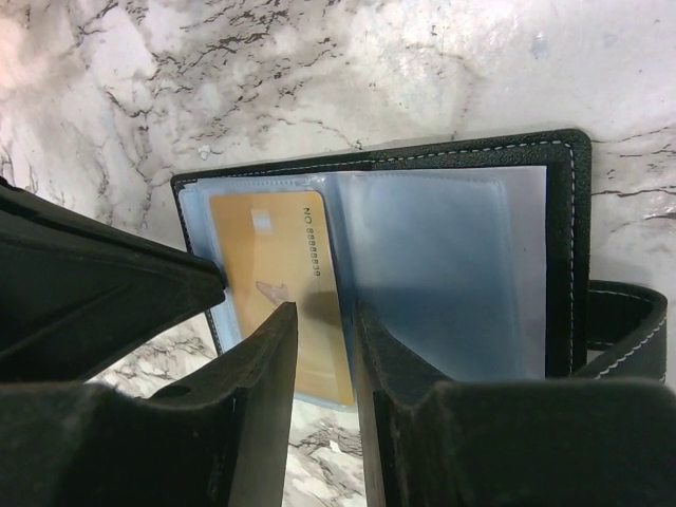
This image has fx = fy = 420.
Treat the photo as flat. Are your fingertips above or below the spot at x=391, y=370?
Above
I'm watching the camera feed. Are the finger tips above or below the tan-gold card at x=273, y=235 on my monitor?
Below
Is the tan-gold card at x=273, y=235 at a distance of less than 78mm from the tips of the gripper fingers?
Yes
